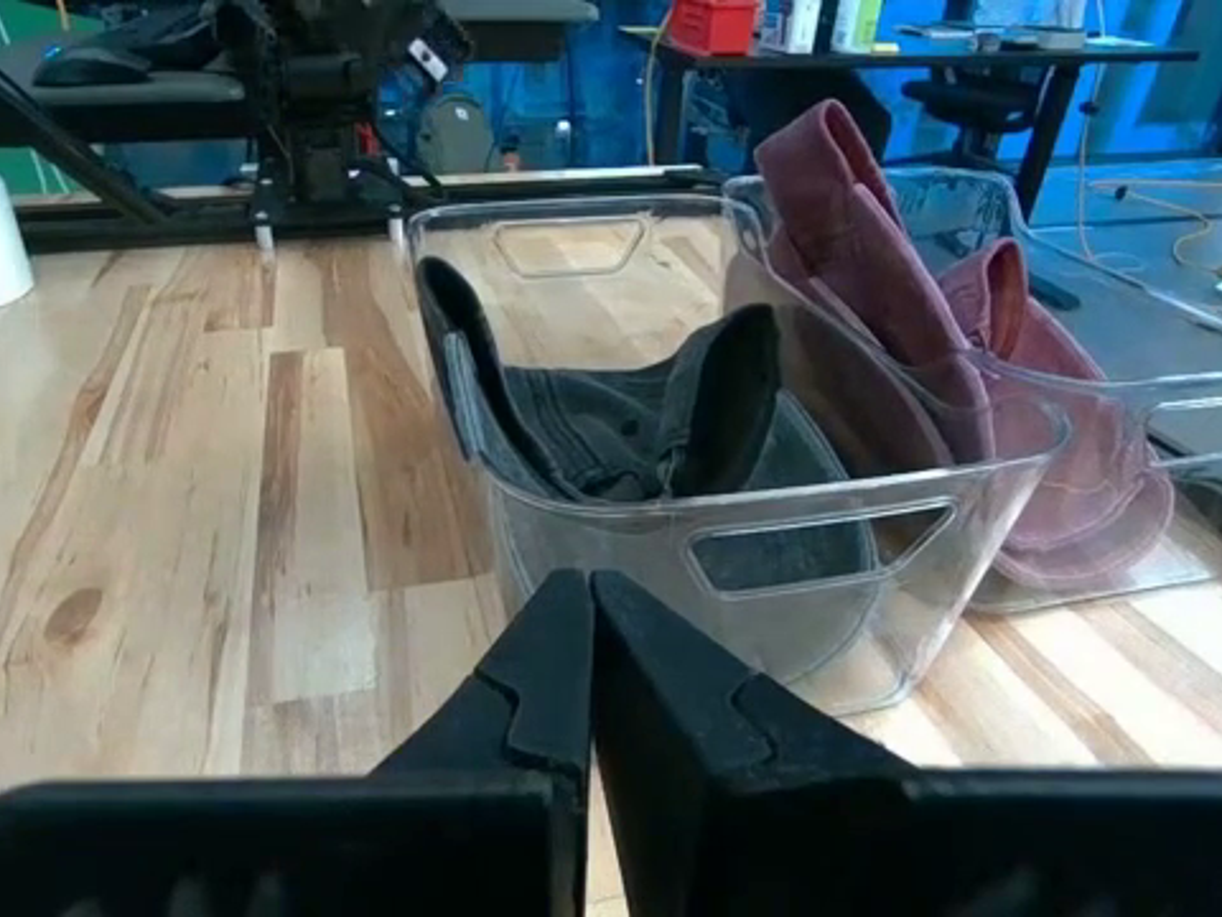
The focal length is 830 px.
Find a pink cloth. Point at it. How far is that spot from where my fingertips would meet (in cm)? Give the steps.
Where the fingertips would meet: at (594, 600), depth ~ 10.9 cm
Pink cloth: at (1095, 518), depth ~ 33.6 cm
Forward = object depth - fingertip depth = 33.6 - 10.9 = 22.7 cm
Right of the fingertips ~ 22.9 cm
Down from the fingertips ~ 0.6 cm
Straight-line distance = sqrt(forward**2 + right**2 + down**2) = sqrt(22.7**2 + 22.9**2 + 0.6**2) = 32.2 cm
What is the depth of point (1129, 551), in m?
0.333
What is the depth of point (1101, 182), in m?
3.889
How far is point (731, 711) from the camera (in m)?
0.067
